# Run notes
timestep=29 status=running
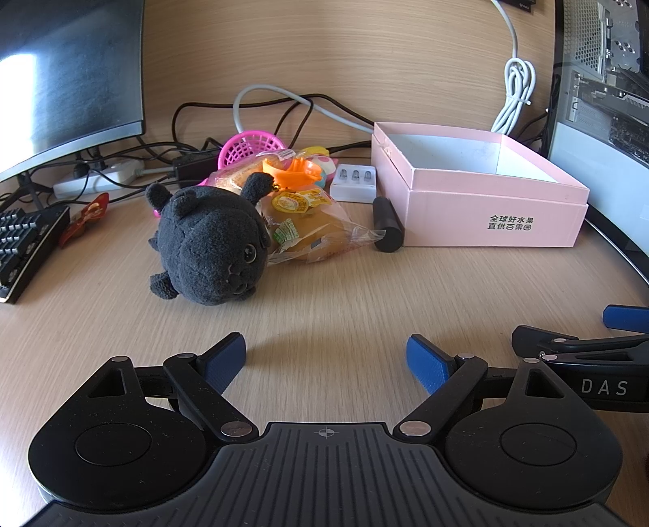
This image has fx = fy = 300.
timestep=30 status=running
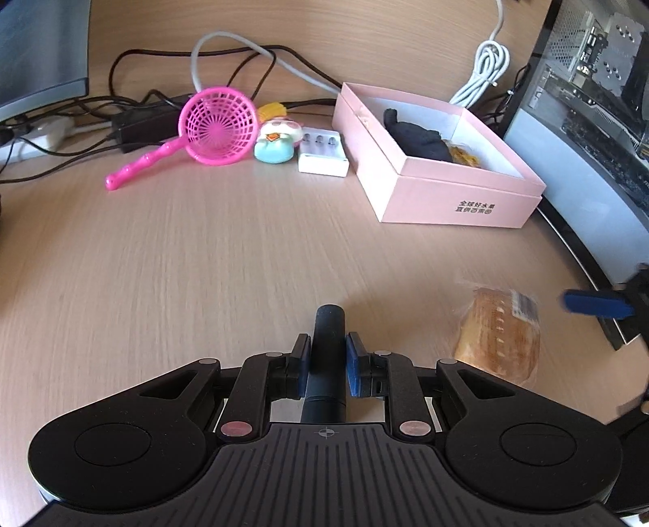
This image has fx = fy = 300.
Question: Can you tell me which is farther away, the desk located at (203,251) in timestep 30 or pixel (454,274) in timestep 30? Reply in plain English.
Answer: My answer is pixel (454,274) in timestep 30.

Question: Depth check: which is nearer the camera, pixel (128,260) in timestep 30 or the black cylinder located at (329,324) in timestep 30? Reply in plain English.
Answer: The closer one is the black cylinder located at (329,324) in timestep 30.

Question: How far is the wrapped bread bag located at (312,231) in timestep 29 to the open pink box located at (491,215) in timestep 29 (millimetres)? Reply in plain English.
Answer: Just about 153 mm.

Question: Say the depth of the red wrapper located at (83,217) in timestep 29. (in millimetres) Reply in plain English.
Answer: Looks like 285 mm.

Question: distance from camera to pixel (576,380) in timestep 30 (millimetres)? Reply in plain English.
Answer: 200 mm or so.

